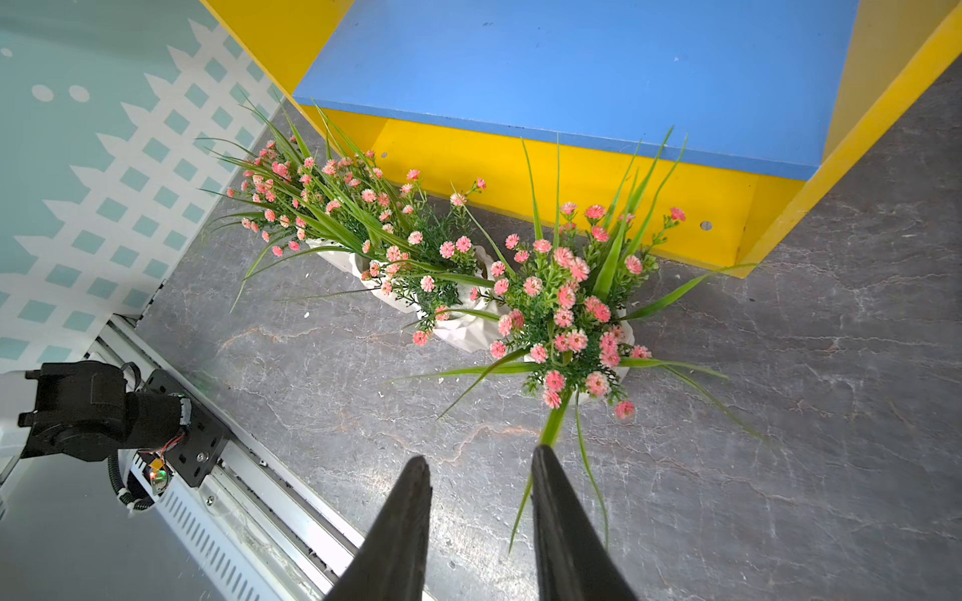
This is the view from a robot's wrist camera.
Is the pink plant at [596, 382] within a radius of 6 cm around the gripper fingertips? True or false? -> false
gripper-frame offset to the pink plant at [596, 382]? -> 5.9 cm right, then 2.3 cm down, then 6.7 cm forward
